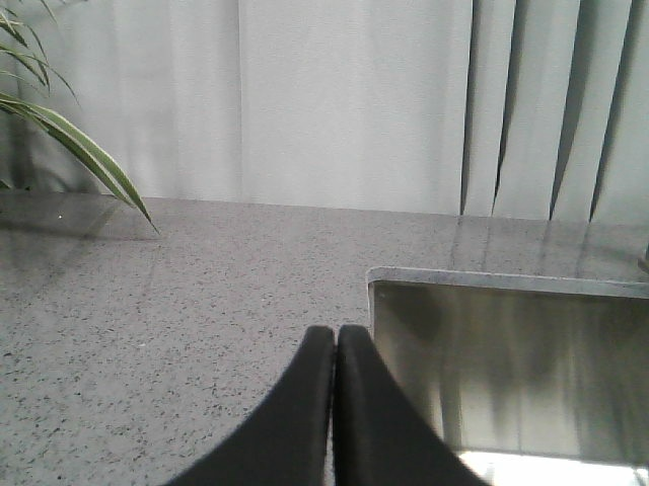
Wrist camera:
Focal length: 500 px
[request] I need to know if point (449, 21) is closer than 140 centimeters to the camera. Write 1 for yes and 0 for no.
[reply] 1
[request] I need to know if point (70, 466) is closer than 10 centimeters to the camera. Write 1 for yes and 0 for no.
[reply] 0
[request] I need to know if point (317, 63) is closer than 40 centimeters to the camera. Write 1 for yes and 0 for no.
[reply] 0
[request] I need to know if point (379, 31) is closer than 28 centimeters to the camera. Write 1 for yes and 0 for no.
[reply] 0
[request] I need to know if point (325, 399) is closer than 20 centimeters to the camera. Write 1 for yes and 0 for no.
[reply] 1
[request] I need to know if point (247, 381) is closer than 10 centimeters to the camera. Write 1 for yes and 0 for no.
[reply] 0
